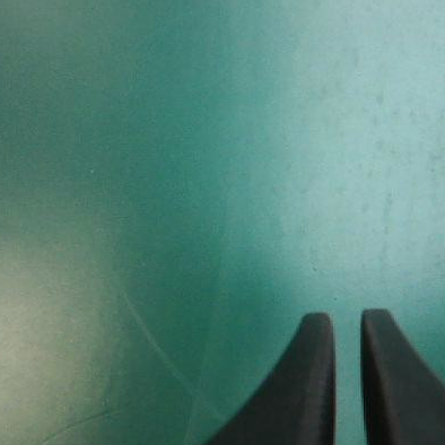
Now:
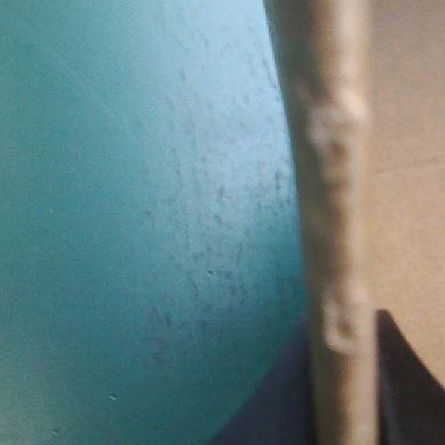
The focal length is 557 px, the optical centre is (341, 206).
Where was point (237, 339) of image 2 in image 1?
out of view
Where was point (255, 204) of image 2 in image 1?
out of view
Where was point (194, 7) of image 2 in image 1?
out of view
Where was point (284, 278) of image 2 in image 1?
out of view
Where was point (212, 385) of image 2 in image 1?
out of view
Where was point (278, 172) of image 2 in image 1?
out of view
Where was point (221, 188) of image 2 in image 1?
out of view
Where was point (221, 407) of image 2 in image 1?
out of view
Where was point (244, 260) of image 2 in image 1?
out of view
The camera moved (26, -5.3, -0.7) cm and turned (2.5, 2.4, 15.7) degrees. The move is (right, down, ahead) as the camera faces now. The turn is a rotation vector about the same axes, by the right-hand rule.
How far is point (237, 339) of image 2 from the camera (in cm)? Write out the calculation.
Same point in image 1: out of view, so can't triangulate
Depth ≈ 29.0 cm
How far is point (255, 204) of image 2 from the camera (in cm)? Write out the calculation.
Same point in image 1: out of view, so can't triangulate
Depth ≈ 30.6 cm
